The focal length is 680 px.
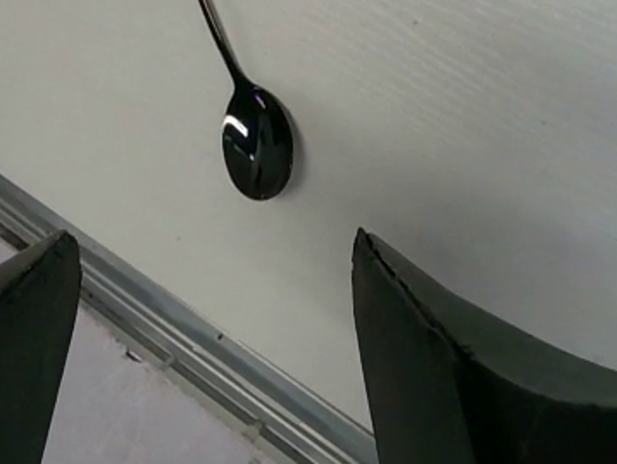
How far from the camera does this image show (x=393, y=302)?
0.112 m

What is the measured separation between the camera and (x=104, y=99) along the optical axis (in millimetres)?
355

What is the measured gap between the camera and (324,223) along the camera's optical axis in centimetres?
32.9

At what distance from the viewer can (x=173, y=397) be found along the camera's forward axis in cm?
41.1

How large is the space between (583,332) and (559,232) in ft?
0.149

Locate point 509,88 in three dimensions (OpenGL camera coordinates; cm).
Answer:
(7.9, 5.7, -27.2)

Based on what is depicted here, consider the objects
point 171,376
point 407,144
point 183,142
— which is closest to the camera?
point 407,144

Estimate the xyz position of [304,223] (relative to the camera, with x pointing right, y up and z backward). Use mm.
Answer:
(-3, 4, -334)

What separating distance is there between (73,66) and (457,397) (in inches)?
12.96

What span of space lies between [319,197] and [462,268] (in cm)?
7.2

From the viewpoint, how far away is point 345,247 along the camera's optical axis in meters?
0.329

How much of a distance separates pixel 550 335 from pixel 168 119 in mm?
207

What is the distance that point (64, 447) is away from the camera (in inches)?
18.84

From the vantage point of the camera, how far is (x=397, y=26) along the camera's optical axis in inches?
11.01

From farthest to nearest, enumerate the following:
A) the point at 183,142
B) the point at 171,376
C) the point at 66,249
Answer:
the point at 171,376 → the point at 183,142 → the point at 66,249

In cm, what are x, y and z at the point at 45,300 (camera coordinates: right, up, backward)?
(-4.8, -1.3, -12.1)

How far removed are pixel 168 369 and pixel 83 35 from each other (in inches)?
7.97

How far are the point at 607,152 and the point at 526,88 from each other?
3.9cm

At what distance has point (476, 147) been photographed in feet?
0.939

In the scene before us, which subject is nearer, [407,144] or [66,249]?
[66,249]

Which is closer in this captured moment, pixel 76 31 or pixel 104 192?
pixel 76 31

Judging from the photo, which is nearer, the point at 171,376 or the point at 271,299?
the point at 271,299

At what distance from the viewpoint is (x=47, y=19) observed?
13.82 inches
